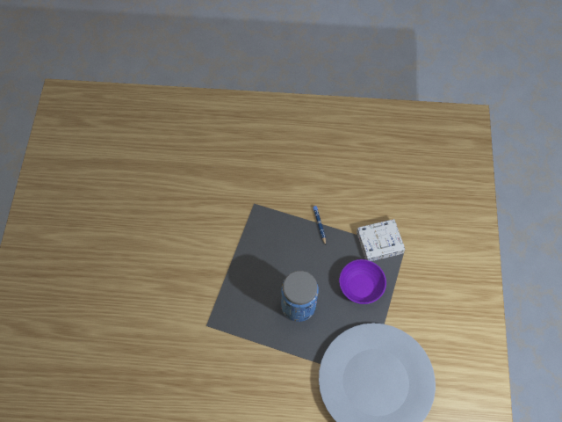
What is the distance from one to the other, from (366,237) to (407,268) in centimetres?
11.9

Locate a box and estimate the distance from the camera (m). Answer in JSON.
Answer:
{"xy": [380, 240], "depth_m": 1.583}

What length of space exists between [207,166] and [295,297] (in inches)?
18.17

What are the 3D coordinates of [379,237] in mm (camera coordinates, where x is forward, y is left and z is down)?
(1586, -232, 63)

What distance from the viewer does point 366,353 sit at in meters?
1.492

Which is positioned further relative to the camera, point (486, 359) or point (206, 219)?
point (206, 219)

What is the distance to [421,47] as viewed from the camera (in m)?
2.613

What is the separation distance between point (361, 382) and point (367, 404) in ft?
0.156

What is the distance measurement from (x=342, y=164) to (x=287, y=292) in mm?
428

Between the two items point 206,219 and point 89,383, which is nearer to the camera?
point 89,383

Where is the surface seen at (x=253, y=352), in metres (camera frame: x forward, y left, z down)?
(1.498, 0.061, 0.312)

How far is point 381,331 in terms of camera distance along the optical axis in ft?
4.919

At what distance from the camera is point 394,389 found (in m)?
1.459

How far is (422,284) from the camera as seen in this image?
1567 millimetres

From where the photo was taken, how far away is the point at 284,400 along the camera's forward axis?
145.3cm

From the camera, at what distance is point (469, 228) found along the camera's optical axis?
1629mm

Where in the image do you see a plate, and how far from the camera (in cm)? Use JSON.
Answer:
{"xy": [377, 376], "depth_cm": 147.0}

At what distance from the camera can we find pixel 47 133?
174.0 cm

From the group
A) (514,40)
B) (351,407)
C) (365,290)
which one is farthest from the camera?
(514,40)
